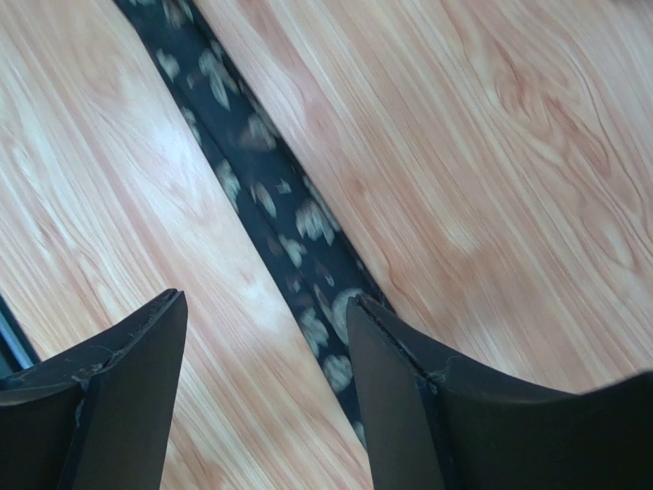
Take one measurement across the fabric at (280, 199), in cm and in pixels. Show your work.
Actual size ≈ 5.1 cm
Edges: (241, 222), (311, 182)
Size in pixels = √((311 − 241)² + (222 − 182)²) = 81 px
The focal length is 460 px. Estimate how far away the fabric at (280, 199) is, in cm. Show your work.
Distance from the camera = focal length × actual size ÷ size in pixels = 460 × 5.1 ÷ 81 = 29.0 cm
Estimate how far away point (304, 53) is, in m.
0.274
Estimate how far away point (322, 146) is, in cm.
27.7
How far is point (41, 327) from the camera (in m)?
0.334
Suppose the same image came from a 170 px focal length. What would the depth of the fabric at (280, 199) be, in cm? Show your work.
Distance from the camera = focal length × actual size ÷ size in pixels = 170 × 5.1 ÷ 81 = 10.7 cm
